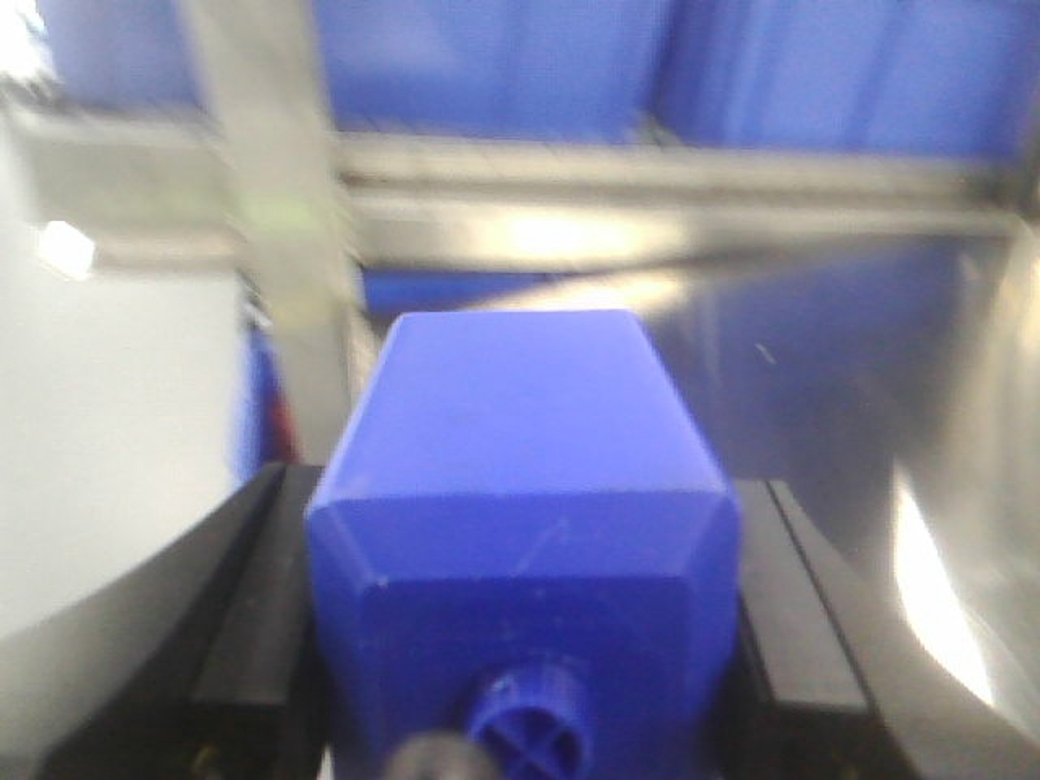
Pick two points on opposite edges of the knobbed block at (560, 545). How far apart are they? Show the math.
Physical size ≈ 4.1 cm
Endpoints: (307, 545), (738, 545)
Size in the image = 738 − 307 = 431 px
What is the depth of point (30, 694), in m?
0.061
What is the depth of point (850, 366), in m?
0.502
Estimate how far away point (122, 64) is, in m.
0.512
